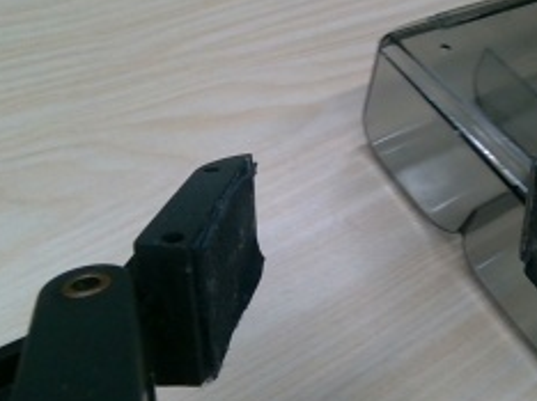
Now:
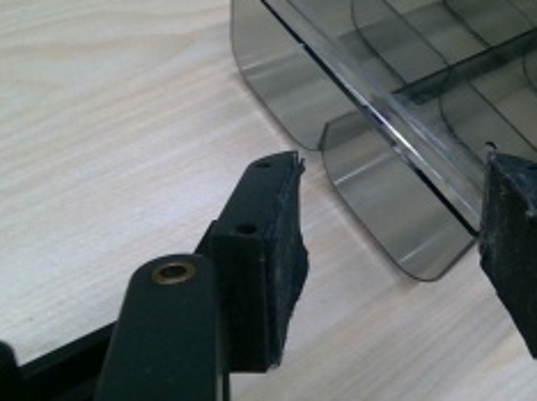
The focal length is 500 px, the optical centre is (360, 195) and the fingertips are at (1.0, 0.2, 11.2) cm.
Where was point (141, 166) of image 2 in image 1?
[280, 244]
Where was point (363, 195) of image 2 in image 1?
[501, 279]
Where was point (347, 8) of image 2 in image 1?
[472, 74]
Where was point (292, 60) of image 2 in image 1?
[426, 131]
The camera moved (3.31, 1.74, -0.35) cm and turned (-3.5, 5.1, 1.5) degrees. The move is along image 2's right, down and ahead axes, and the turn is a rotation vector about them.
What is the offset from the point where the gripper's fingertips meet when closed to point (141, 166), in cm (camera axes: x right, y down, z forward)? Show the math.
Same point in image 1: (280, 244)
Lens distortion: small
With the camera's turn undone = (280, 244) rotated by (3.5, -5.1, -1.5) degrees = (235, 217)
Disparity in x = 235 - 141 = 94 px
Pixels from centre = 235 - 360 = -125 px
Depth = (focal length × move right - pixels from centre × move ahead) / disparity = (500 × 3.31 - (-125) × (-0.35)) / 94 = (1655 - 43.75) / 94 = 1611.25 / 94 = 17.1 cm
Right of the camera = (x - centre x) × depth / focal length = (141 - 360) × 17.1 / 500 = -7.5 cm
Down from the camera = (y - centre y) × depth / focal length = (166 - 195) × 17.1 / 500 = -1.0 cm
From the fingertips = (right, down, depth) - fingertips = (-7.5, -1.0, 17.1) - (1.0, 0.2, 11.2) = (-8.5, -1.2, 5.9) cm
Is that point where the fingertips would close? no
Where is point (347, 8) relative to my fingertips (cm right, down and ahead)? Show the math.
Same point in image 1: (472, 74)
Lens distortion: small
With the camera's turn undone = (472, 74) rotated by (3.5, -5.1, -1.5) degrees = (424, 41)
Disparity in x = 424 - 347 = 77 px
Pixels from centre = 424 - 360 = 64 px
Depth = (focal length × move right - pixels from centre × move ahead) / disparity = (500 × 3.31 - 64 × (-0.35)) / 77 = (1655 - (-22.4)) / 77 = 1677.4 / 77 = 21.8 cm
Right of the camera = (x - centre x) × depth / focal length = (347 - 360) × 21.8 / 500 = -0.6 cm
Down from the camera = (y - centre y) × depth / focal length = (8 - 195) × 21.8 / 500 = -8.2 cm
From the fingertips = (right, down, depth) - fingertips = (-0.6, -8.2, 21.8) - (1.0, 0.2, 11.2) = (-1.6, -8.4, 10.6) cm
Is that point where the fingertips would close? no
